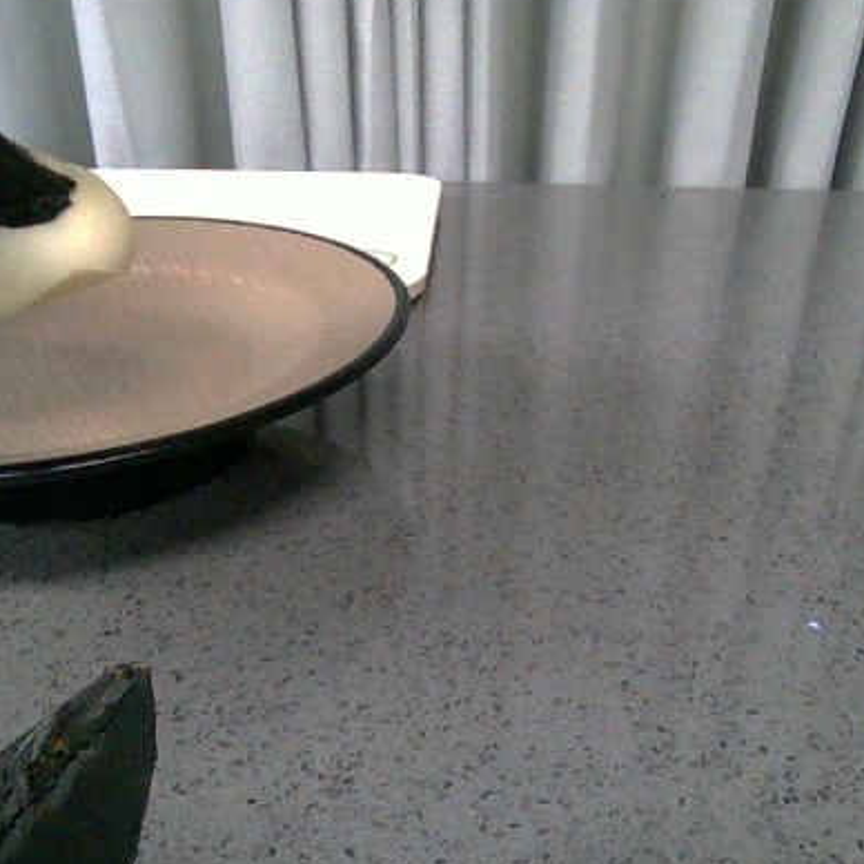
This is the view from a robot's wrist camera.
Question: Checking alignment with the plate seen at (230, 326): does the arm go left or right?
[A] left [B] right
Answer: [A] left

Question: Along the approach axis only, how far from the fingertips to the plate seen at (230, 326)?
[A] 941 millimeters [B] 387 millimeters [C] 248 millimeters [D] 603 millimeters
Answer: [C] 248 millimeters

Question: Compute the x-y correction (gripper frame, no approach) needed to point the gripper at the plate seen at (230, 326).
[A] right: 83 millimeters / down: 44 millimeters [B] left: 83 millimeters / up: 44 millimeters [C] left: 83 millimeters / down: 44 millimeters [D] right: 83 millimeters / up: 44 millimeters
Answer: [C] left: 83 millimeters / down: 44 millimeters

